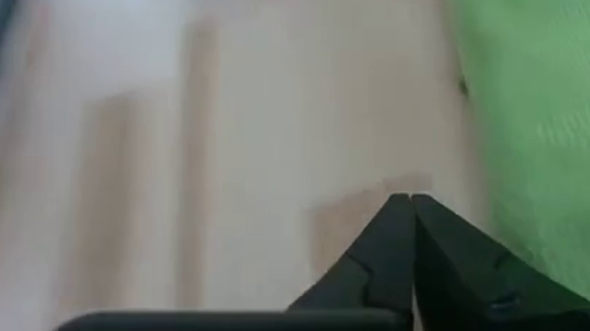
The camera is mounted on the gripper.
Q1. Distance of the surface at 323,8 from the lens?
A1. roughly 18.4 cm

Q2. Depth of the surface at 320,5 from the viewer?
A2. roughly 18.5 cm

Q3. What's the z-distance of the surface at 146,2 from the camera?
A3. roughly 23.1 cm

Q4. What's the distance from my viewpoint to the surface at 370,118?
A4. roughly 15.1 cm

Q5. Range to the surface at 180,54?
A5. roughly 20.2 cm

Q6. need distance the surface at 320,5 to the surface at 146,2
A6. roughly 9.3 cm

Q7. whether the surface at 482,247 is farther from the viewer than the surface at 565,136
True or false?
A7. false

